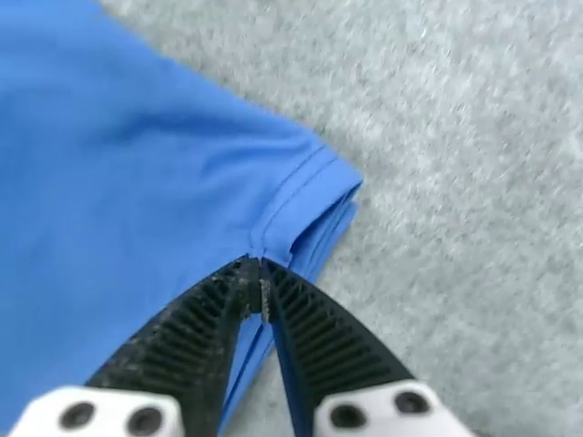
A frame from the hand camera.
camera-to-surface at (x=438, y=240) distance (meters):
0.19
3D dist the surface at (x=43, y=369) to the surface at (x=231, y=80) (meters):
0.14
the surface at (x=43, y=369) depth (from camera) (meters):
0.17
